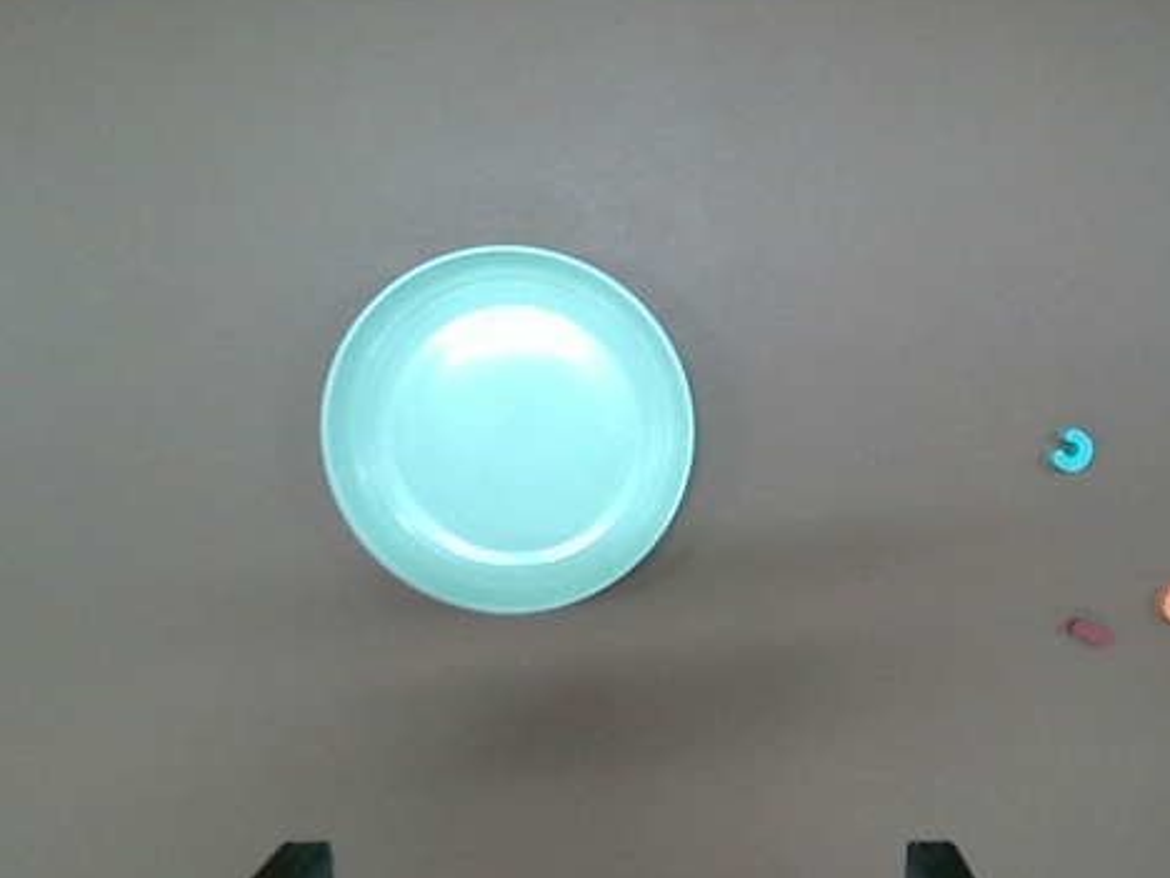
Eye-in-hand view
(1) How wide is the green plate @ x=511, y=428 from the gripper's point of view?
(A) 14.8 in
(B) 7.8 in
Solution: B
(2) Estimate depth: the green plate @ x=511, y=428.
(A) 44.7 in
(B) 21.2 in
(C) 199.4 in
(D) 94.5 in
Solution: B
